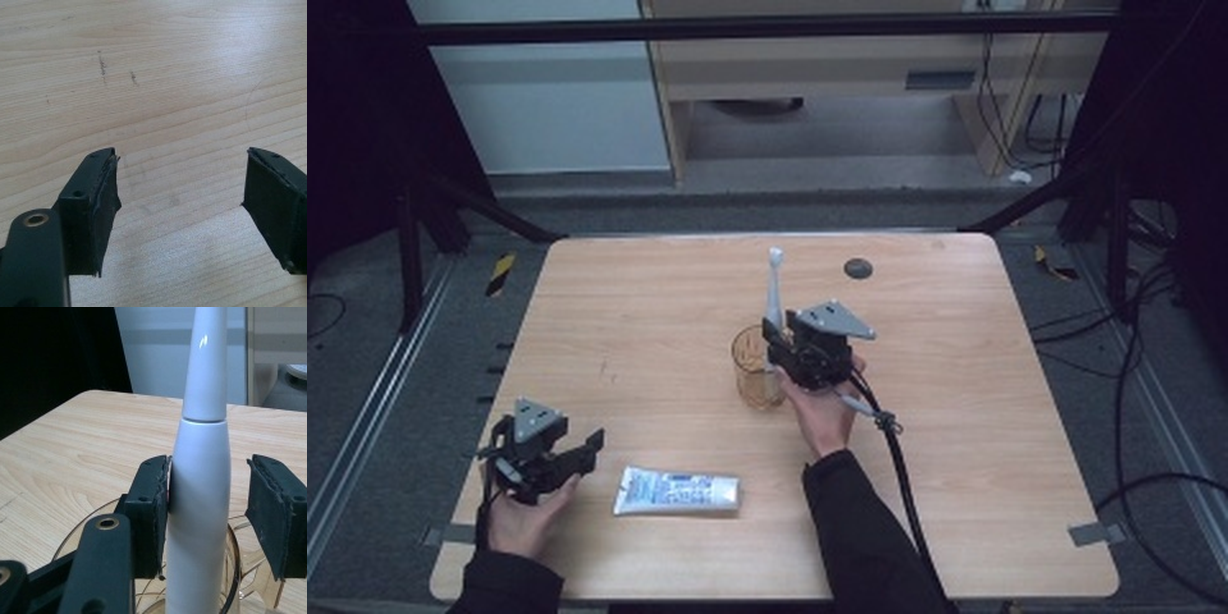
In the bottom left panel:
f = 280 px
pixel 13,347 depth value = 113.3cm
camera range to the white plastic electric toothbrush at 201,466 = 8.9cm
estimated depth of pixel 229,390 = 135.1cm
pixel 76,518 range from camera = 28.4cm
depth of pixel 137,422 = 42.1cm
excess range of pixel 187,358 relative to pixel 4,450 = 90.9cm
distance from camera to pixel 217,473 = 9.0cm
